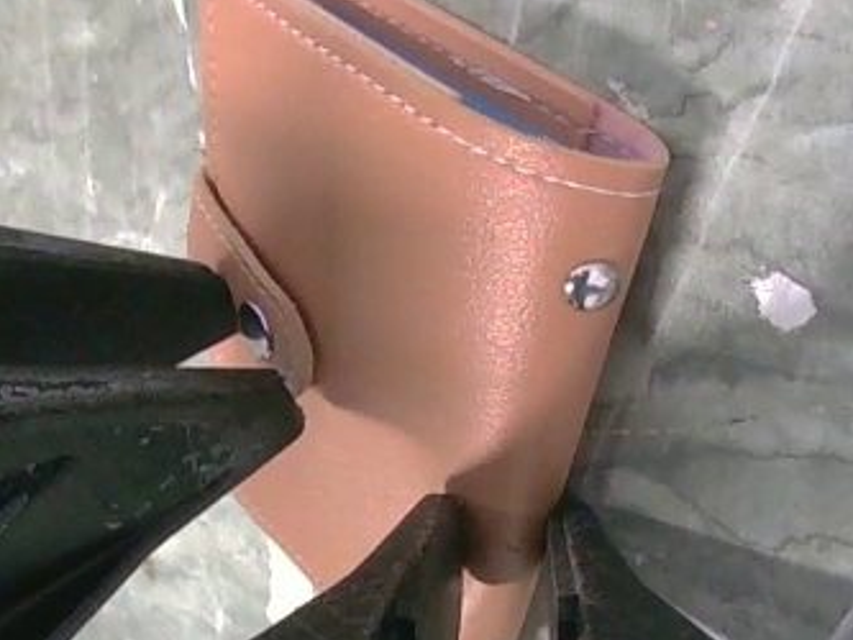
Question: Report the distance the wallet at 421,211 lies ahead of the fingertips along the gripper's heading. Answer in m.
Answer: Approx. 0.014 m

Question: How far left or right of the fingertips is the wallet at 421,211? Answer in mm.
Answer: 12 mm to the left

